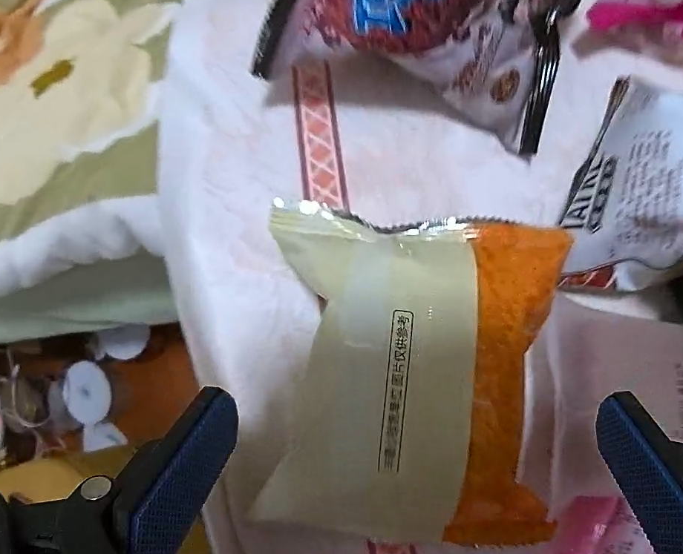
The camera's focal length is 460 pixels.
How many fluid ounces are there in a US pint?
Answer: 16 fluid ounces.
In this photo, does the spot at (x=48, y=407) lie less than 200 cm from the point the shot was taken from?
Answer: Yes
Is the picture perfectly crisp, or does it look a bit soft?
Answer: A bit soft.
Is the point at (x=449, y=378) farther from the camera than the small pink packet at (x=657, y=10), or is it the other way around?
Answer: Measured from the camera, the farther of the point at (x=449, y=378) and the small pink packet at (x=657, y=10) is the small pink packet at (x=657, y=10).
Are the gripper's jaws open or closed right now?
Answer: They're open.
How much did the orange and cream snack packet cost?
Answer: The photo can't tell me that.
The spot at (x=48, y=407) to the spot at (x=241, y=125), how far? Give it in centimetres.
Answer: The distance of the spot at (x=48, y=407) from the spot at (x=241, y=125) is about 89.3 cm.
Looking at this photo, what's the depth of the point at (x=436, y=314)? Give it in centimetres.
Answer: From where the picture was taken, the point at (x=436, y=314) is about 12.0 cm away.
